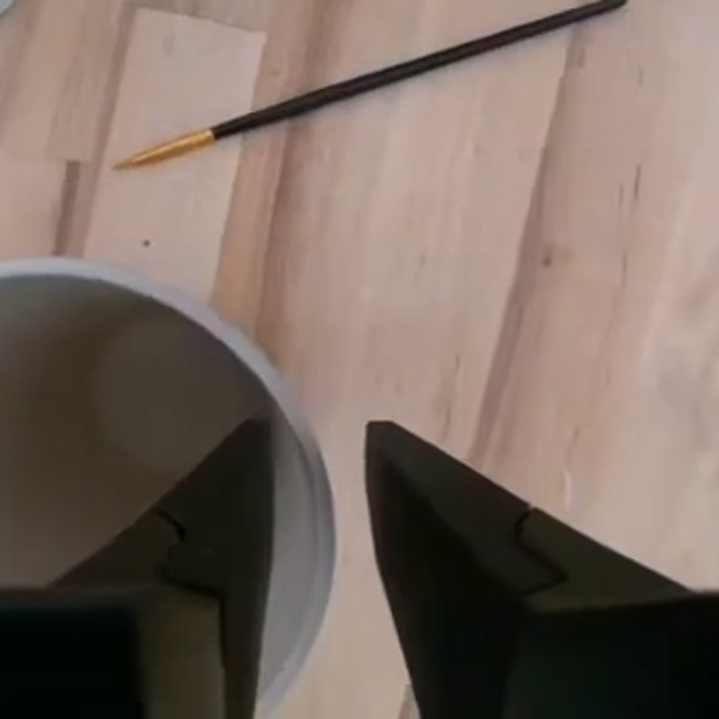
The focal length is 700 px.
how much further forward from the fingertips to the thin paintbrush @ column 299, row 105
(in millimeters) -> 132 mm forward.
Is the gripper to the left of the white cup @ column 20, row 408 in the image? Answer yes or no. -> no
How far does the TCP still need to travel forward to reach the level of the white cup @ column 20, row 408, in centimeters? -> 6 cm ahead.
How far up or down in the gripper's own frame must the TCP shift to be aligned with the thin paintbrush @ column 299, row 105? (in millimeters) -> Go 48 mm up.
